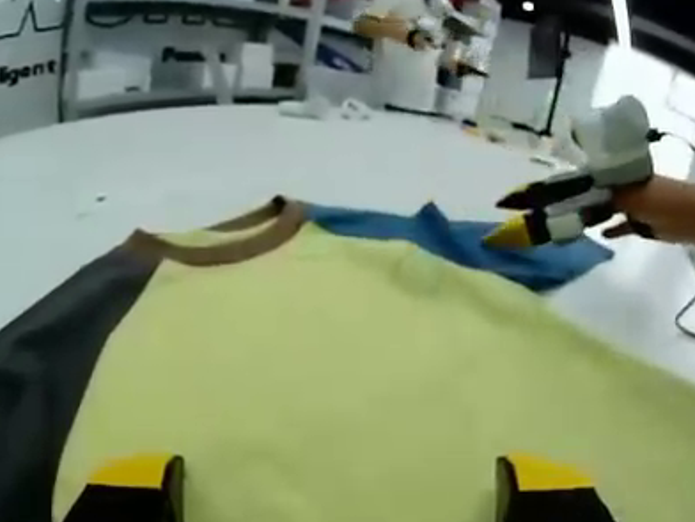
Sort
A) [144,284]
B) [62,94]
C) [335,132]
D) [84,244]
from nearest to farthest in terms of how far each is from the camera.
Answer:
[144,284] → [84,244] → [335,132] → [62,94]

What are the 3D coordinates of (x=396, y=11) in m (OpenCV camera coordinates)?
(0.211, -1.089, 1.377)

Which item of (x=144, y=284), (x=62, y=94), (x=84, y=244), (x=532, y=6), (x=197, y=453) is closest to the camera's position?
(x=197, y=453)

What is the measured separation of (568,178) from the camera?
1.110 feet

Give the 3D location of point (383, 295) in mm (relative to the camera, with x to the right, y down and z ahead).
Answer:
(22, 21, 228)

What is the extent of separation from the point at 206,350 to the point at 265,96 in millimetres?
2429

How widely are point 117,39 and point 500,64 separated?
4.98m

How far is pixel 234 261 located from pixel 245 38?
288.9cm

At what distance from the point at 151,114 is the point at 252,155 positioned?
44.9 cm

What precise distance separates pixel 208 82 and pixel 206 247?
2.12 meters

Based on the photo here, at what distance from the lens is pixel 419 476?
0.402 feet

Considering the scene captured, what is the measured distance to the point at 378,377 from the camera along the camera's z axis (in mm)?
167

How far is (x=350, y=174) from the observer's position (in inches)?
18.35

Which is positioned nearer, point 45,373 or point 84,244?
point 45,373

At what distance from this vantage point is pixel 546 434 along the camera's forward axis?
0.15m

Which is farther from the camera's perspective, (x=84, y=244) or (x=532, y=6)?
(x=532, y=6)

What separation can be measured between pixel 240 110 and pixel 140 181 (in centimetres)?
60.8

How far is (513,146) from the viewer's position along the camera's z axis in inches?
54.26

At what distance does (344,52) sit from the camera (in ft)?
10.28

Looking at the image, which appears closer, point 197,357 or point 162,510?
point 162,510

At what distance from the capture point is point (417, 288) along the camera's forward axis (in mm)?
242

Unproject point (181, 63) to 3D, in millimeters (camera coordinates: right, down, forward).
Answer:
(-1135, -1399, 2190)

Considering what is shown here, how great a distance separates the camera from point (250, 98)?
215.5cm
